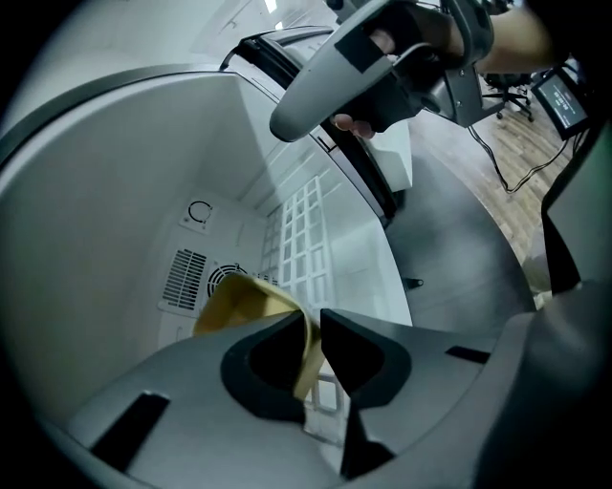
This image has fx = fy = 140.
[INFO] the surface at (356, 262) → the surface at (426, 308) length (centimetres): 20
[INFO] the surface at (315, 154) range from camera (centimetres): 22
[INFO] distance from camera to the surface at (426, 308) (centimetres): 25
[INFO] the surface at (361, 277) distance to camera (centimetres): 34
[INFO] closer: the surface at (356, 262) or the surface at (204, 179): surface at (204, 179)
